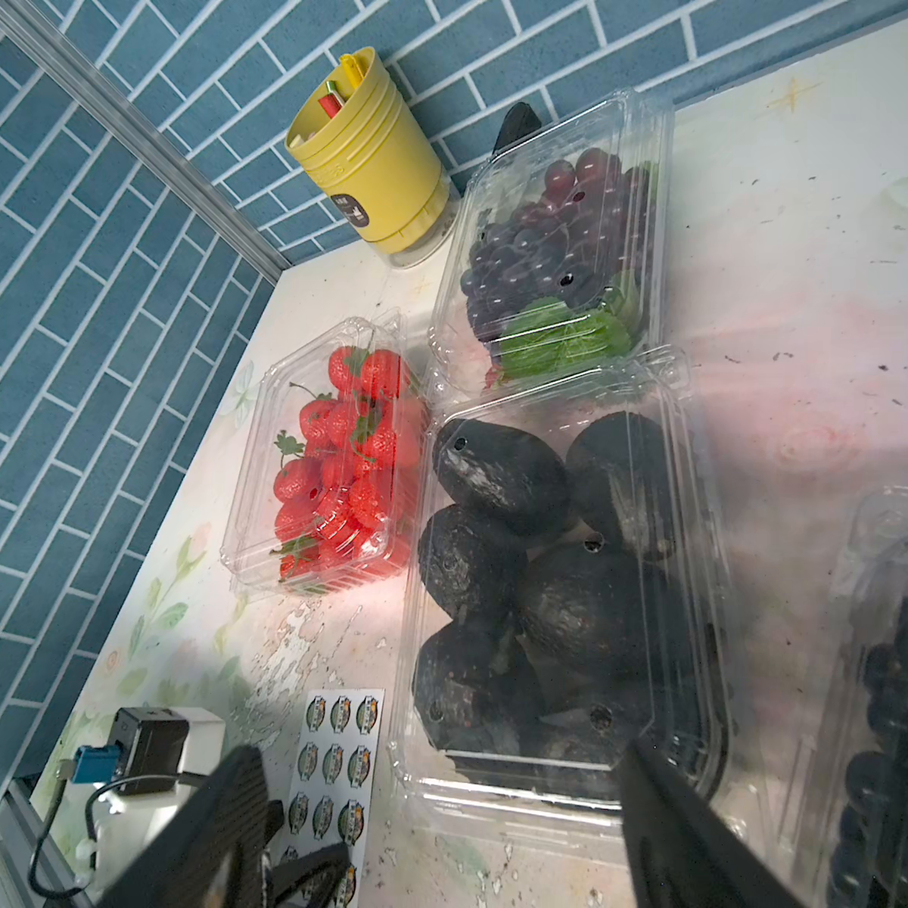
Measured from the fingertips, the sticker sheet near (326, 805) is 0.300 m away.
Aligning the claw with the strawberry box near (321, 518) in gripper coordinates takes 0.076 m to the left and 0.101 m down.
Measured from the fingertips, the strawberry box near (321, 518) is 0.274 m away.
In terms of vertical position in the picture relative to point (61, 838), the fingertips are further up.
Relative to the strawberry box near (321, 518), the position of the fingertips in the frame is lower.
